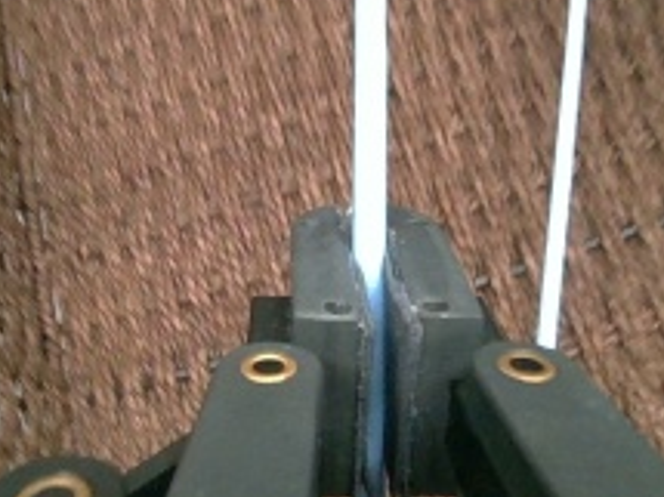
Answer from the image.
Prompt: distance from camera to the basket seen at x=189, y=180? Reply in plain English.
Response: Roughly 23.3 centimeters from the viewpoint.

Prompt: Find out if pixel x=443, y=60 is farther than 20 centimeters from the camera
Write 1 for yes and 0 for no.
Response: 1

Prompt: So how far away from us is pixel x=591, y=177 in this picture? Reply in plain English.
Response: The depth is 21.5 centimeters.

